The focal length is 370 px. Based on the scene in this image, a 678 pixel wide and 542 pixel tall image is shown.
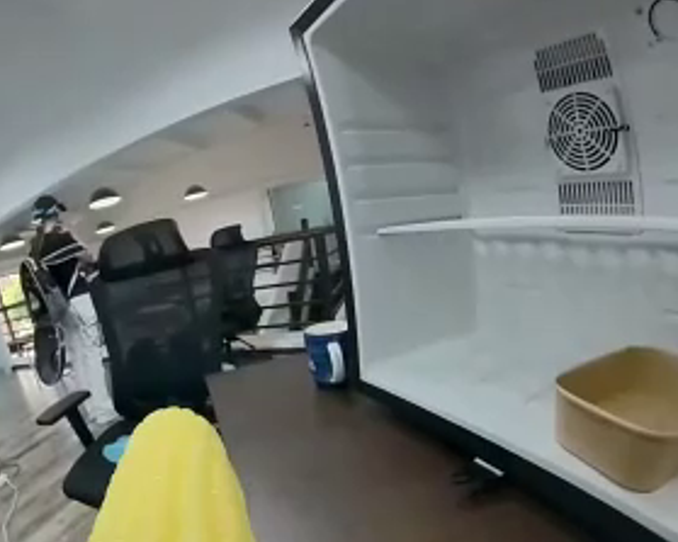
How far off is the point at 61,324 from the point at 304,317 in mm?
2101

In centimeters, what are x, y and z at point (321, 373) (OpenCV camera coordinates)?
(-2.2, 16.2, 59.7)

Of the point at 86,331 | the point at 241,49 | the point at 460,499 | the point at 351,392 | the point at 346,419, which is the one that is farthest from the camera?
the point at 241,49

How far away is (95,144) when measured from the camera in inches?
124.81

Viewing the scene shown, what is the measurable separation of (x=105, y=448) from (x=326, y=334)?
95.4 centimetres

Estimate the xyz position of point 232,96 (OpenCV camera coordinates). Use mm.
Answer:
(-783, -1512, 3085)

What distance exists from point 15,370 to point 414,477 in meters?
5.476

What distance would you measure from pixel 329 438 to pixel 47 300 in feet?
7.522

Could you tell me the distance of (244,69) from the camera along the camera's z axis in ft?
10.020

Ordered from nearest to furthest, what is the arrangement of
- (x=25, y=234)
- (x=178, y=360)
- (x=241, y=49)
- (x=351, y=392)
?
(x=351, y=392) → (x=178, y=360) → (x=241, y=49) → (x=25, y=234)

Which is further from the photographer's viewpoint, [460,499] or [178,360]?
[178,360]

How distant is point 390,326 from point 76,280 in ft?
7.327

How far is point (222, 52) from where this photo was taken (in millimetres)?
3031

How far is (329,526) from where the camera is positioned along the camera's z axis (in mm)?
285

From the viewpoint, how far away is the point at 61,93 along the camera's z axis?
3037 mm

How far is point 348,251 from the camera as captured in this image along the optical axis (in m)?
0.482

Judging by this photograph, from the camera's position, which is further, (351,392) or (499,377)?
(351,392)

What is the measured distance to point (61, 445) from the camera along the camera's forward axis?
5.951 ft

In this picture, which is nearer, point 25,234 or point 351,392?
point 351,392

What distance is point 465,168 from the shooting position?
1.877ft

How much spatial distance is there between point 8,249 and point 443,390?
17.845 feet

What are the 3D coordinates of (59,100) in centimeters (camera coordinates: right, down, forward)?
(-255.6, -196.6, 304.7)

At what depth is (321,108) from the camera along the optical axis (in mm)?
469
